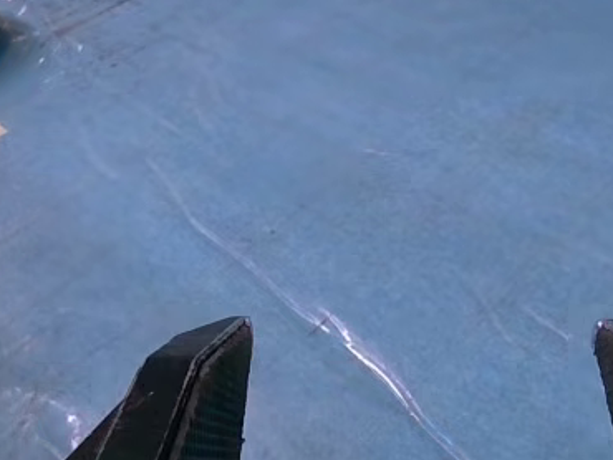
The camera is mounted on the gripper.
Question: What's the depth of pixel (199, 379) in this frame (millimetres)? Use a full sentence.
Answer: From the lens, pixel (199, 379) is about 79 mm away.

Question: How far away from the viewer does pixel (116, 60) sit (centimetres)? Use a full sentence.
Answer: Measured from the camera, pixel (116, 60) is 32 cm away.

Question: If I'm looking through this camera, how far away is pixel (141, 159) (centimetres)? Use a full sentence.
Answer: Pixel (141, 159) sits 25 cm from the camera.

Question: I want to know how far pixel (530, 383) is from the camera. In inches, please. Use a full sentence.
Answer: The camera is separated from pixel (530, 383) by 6 in.

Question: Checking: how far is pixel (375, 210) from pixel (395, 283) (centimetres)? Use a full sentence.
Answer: A straight line from pixel (375, 210) to pixel (395, 283) would be 3 cm long.

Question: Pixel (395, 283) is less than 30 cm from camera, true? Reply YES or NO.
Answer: YES

